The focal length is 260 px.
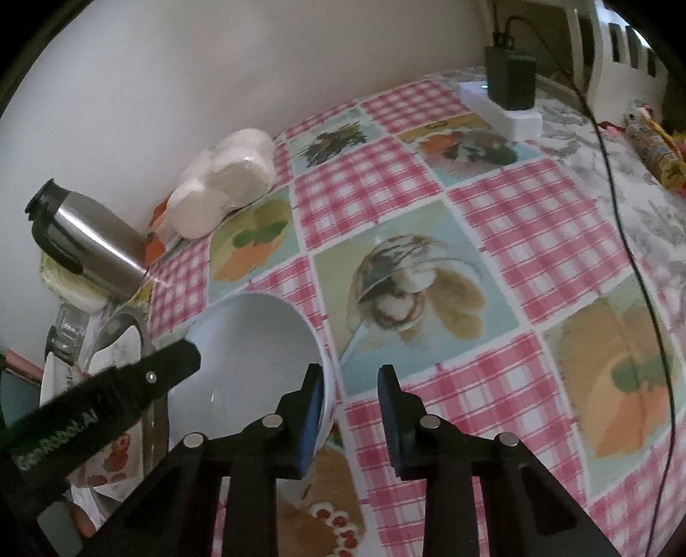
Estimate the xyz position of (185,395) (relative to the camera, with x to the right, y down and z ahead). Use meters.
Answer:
(-0.107, 0.061, 0.142)

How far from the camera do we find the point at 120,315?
0.671ft

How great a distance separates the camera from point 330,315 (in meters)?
0.181

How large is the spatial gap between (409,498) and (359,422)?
0.055 m

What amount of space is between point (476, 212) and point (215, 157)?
0.293 m

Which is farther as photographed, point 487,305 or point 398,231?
point 398,231

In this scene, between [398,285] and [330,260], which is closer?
[398,285]

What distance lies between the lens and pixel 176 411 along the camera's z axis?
133mm

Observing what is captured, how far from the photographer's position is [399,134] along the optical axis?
0.806 ft

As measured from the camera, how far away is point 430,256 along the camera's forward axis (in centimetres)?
17.1

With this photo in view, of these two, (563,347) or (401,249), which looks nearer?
(563,347)

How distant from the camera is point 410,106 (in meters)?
0.270

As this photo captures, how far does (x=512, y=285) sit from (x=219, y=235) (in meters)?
0.297

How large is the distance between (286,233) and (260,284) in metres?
0.053

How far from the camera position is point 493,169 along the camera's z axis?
0.182m

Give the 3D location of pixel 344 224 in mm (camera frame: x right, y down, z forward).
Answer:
(-2, -64, 211)

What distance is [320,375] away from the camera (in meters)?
0.110

